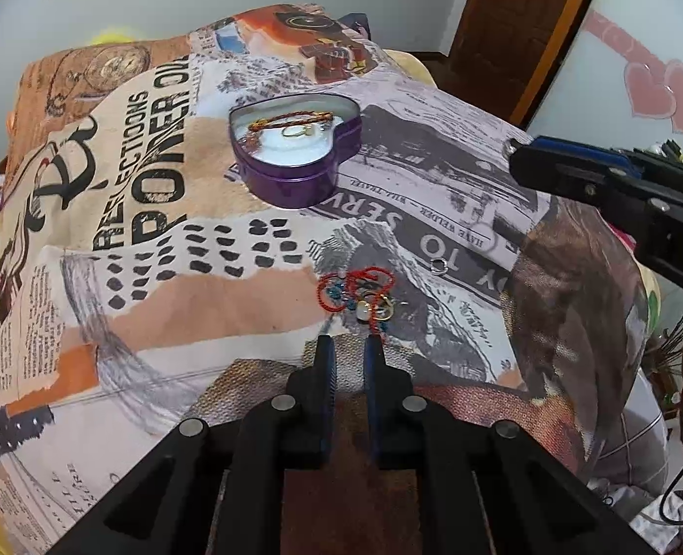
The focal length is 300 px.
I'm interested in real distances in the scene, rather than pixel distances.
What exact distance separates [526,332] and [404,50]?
2135 millimetres

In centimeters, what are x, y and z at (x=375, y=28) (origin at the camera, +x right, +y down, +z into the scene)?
(18.8, -146.8, 132.8)

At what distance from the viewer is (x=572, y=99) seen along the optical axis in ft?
2.370

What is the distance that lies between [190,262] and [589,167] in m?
0.188

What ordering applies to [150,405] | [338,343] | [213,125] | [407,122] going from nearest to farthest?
[150,405], [338,343], [213,125], [407,122]

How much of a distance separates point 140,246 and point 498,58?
2.076m

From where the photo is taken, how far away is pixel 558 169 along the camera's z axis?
0.092 m

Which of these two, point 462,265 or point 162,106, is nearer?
point 462,265

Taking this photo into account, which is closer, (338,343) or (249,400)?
(249,400)

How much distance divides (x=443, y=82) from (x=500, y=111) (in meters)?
0.414

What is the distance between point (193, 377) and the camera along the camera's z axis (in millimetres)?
104

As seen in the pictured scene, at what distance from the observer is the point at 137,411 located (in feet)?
0.289

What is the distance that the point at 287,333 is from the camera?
0.460ft

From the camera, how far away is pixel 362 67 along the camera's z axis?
34.5cm

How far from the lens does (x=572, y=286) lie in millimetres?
159

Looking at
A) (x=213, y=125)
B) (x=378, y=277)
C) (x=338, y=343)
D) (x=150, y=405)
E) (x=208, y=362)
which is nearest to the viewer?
(x=150, y=405)

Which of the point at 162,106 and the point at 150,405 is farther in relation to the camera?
the point at 162,106

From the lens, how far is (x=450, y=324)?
0.478 feet

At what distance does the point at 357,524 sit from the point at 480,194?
0.685 ft

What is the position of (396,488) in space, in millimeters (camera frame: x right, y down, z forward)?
(21, 84, 98)

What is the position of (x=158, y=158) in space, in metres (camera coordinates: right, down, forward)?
(-0.133, -0.085, 0.178)

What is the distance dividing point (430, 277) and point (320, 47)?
48.4 centimetres

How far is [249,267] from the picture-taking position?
0.527 ft
